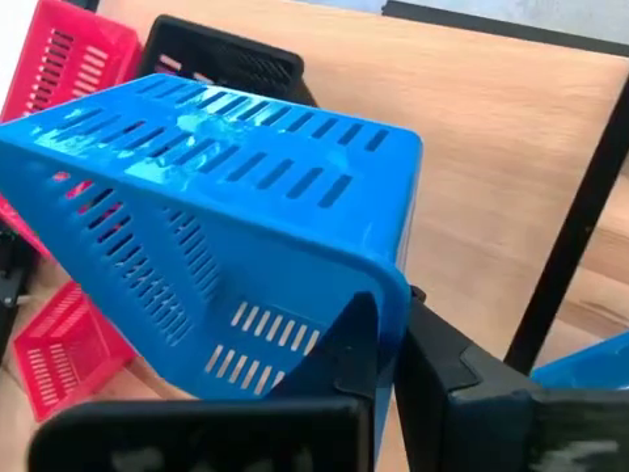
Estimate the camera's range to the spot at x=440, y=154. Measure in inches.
Approximately 8.8 inches.
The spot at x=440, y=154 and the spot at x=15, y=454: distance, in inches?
28.8 inches or so.
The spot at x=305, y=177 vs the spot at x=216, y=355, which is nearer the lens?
the spot at x=305, y=177
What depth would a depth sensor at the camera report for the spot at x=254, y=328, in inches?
About 8.3 inches from the camera.
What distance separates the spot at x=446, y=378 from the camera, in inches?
Maybe 2.5 inches.
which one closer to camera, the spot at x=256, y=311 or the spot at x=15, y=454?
Should be the spot at x=256, y=311.
